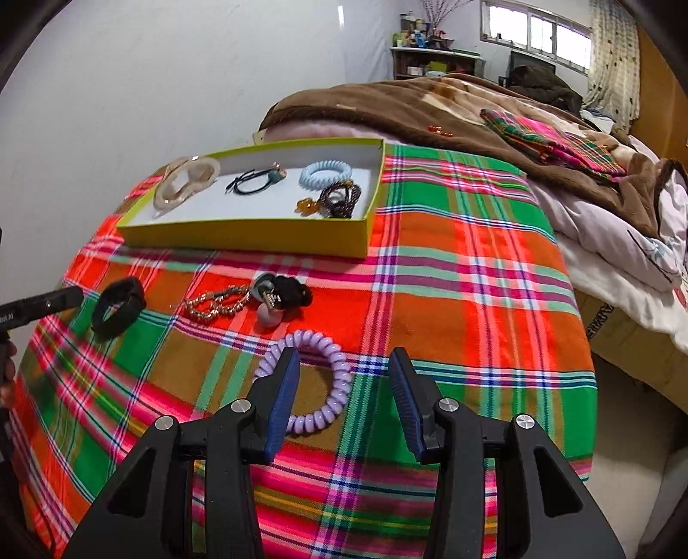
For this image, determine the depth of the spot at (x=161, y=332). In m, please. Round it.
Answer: About 0.16 m
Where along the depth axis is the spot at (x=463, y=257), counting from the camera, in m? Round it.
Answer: About 0.17 m
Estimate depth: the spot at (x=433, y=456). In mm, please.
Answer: About 63 mm
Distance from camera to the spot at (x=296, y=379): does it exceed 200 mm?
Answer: No
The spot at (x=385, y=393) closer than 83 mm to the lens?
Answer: No
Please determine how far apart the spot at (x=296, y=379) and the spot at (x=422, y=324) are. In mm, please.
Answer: About 75 mm
